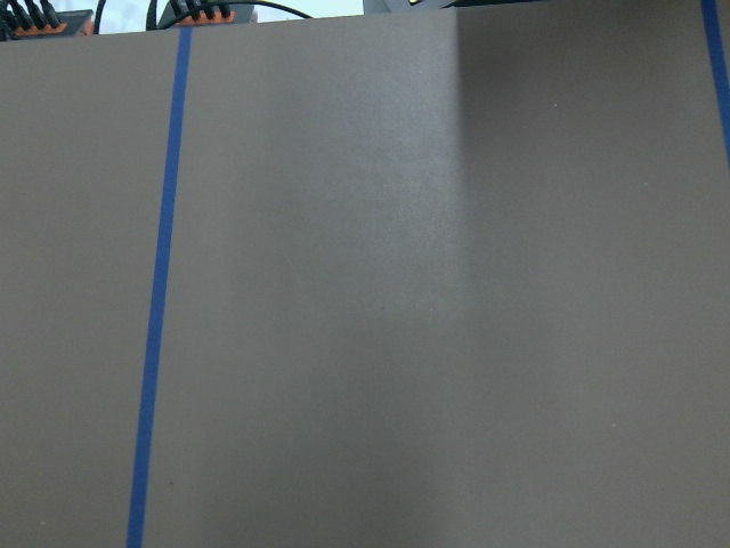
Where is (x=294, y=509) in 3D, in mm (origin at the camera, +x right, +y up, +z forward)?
(-44, -147, 326)

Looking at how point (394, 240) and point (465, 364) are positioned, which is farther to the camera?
point (394, 240)

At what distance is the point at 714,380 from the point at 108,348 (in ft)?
1.299

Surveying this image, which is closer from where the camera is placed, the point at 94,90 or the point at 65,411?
the point at 65,411

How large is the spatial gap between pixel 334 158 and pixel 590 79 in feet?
0.646

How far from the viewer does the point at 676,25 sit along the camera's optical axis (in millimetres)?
393

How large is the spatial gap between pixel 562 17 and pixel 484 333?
25.3cm

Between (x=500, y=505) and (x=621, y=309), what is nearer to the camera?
(x=500, y=505)

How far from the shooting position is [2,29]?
50.7 centimetres

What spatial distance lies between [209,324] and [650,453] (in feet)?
0.963

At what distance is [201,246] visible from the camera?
374mm

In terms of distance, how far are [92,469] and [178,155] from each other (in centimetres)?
22.5

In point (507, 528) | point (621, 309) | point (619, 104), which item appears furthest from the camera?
point (619, 104)

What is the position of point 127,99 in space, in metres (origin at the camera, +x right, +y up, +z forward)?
(-0.185, 0.134, 0.409)

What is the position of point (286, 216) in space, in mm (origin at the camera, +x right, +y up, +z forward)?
(-56, 40, 376)

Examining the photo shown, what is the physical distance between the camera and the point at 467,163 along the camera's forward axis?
377 mm

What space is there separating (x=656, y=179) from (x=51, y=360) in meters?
0.435

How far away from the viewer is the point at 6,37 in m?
0.512

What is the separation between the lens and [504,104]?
0.387 m

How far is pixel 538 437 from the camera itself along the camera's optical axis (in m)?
0.328

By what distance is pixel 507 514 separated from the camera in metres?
0.318

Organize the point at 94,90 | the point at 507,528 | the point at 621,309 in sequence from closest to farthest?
1. the point at 507,528
2. the point at 621,309
3. the point at 94,90

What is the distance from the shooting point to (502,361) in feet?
1.118
